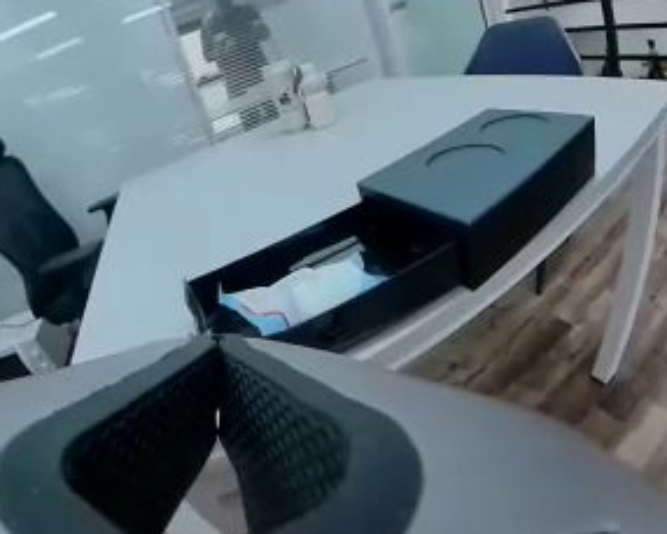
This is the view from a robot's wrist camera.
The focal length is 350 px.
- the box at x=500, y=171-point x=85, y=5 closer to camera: the box at x=500, y=171
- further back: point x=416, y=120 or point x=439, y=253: point x=416, y=120
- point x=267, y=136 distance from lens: 975 mm
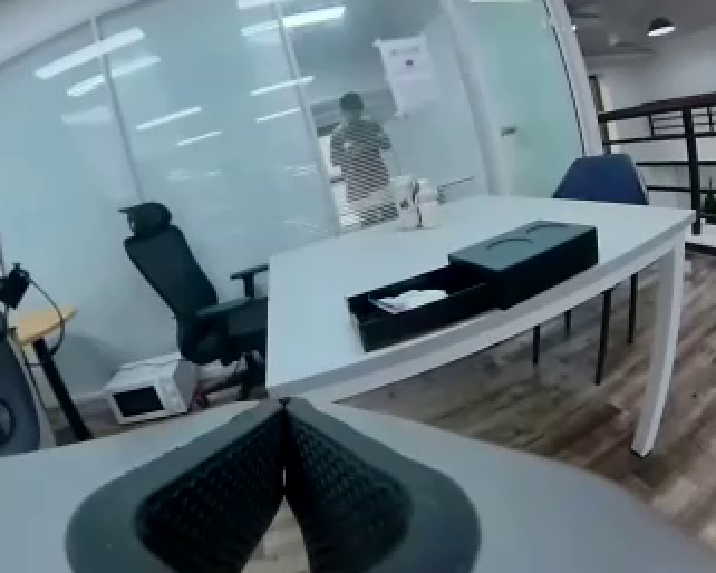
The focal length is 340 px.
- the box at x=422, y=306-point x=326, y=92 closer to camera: the box at x=422, y=306
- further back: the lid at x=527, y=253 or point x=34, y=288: point x=34, y=288
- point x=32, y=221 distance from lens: 1452 mm
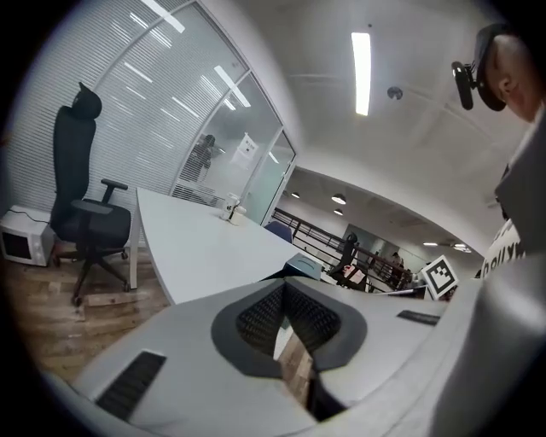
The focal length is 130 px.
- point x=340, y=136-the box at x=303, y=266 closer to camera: the box at x=303, y=266
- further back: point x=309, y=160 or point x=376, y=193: point x=309, y=160
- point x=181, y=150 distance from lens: 1015 mm
